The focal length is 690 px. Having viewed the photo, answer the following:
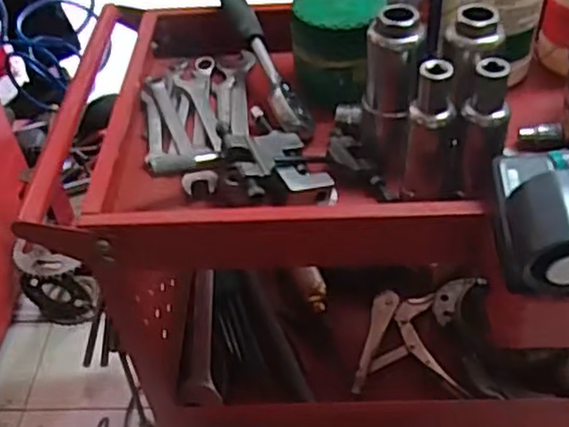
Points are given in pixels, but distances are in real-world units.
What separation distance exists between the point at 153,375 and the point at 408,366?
309mm

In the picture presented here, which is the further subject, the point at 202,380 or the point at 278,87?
the point at 202,380

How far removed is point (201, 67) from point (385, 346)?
0.40 metres

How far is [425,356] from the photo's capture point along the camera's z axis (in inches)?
32.70

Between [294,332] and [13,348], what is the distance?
2.523ft

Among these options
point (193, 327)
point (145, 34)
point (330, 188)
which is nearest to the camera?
point (330, 188)

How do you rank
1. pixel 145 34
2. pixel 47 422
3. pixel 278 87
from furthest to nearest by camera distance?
1. pixel 47 422
2. pixel 145 34
3. pixel 278 87

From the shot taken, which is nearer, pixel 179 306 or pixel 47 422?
pixel 179 306

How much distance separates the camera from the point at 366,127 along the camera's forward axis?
0.64 metres

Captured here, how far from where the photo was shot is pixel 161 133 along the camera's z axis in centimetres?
70.5

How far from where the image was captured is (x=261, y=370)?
82.1 centimetres

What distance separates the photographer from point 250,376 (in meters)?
0.82

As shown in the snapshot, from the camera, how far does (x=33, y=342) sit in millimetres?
1391

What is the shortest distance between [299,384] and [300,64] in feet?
1.20

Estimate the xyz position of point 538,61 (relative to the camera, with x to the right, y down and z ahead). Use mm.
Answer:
(280, -167, 759)

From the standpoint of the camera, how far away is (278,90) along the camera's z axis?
689 mm

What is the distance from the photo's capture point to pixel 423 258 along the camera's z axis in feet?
3.00

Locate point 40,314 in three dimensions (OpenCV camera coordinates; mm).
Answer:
(-514, 213, 1444)

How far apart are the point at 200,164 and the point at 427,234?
15.48 inches

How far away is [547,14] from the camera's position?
74.7 centimetres

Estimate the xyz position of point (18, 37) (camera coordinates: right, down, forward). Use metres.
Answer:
(-0.689, -0.455, 1.797)

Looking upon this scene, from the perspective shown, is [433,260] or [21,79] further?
[21,79]
